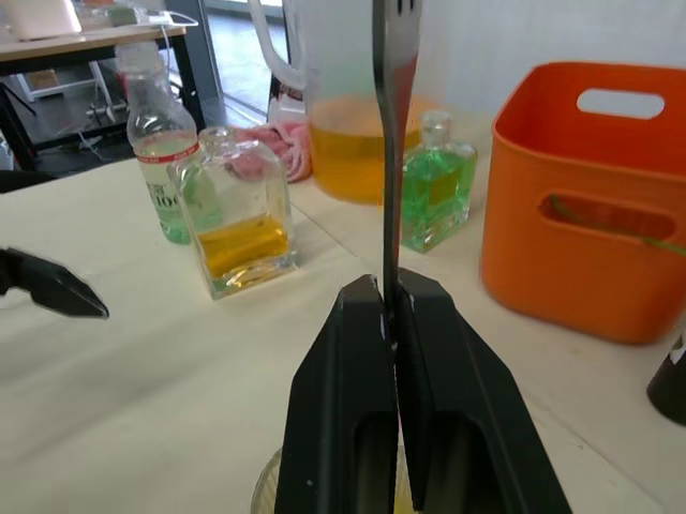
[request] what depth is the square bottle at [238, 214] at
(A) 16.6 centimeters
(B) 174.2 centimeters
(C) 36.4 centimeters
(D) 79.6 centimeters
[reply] (C) 36.4 centimeters
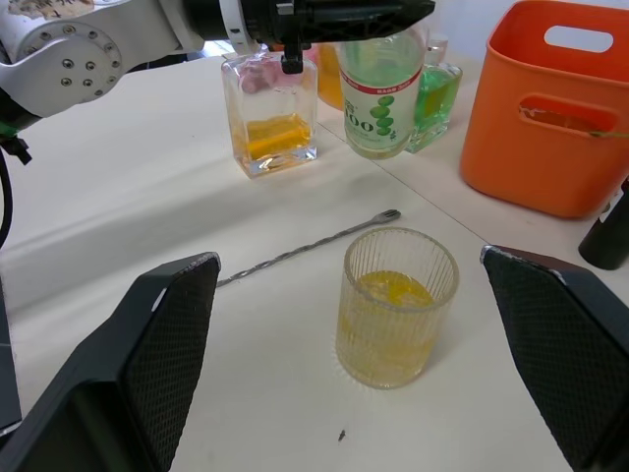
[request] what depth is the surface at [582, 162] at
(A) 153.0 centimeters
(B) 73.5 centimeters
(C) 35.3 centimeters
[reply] (C) 35.3 centimeters
